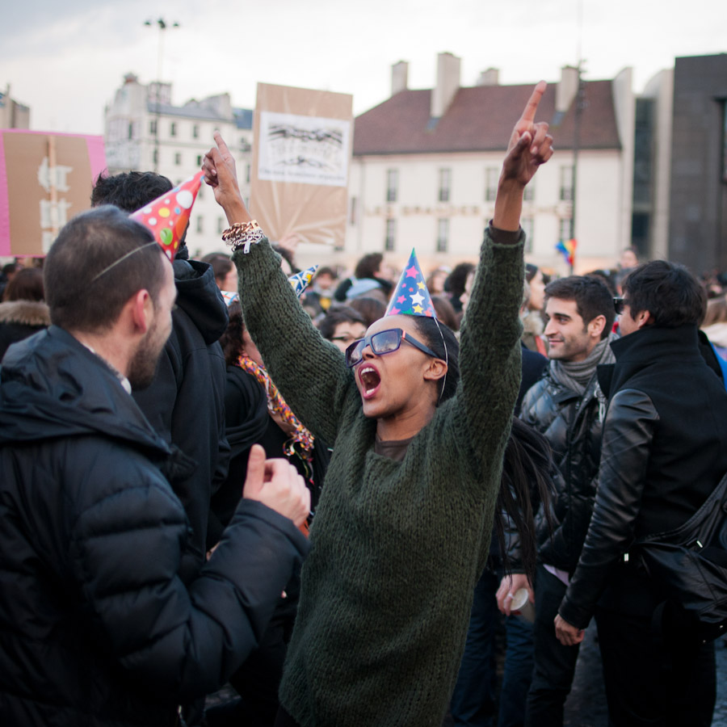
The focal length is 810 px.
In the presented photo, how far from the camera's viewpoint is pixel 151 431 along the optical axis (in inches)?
66.0

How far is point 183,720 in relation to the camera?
2186 mm

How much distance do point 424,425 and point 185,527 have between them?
99 centimetres

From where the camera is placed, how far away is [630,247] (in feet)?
38.1

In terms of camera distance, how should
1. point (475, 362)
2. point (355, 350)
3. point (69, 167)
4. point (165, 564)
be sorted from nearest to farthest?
1. point (165, 564)
2. point (475, 362)
3. point (355, 350)
4. point (69, 167)

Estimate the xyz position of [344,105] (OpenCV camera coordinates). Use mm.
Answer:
(-169, -2302, 7246)

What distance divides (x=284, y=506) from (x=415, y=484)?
0.53 metres

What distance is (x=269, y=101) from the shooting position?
7008mm

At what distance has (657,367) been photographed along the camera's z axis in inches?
127

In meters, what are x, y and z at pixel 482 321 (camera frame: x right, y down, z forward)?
(0.30, -0.11, 2.02)

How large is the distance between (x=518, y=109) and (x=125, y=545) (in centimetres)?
5099

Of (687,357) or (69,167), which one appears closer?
(687,357)

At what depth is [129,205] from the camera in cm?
269

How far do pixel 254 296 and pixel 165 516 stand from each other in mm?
1104

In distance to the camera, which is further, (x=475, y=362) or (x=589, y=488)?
(x=589, y=488)

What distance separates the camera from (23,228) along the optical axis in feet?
17.9

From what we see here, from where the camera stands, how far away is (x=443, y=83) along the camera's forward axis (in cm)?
4919

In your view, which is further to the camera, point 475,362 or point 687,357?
point 687,357

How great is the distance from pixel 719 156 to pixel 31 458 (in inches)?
1719

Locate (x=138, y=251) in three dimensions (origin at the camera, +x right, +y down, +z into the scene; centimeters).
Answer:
(-47, -23, 171)

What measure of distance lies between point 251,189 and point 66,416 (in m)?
5.48

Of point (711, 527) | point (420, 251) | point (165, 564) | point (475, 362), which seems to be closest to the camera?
point (165, 564)

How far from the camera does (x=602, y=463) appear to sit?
3.15 m
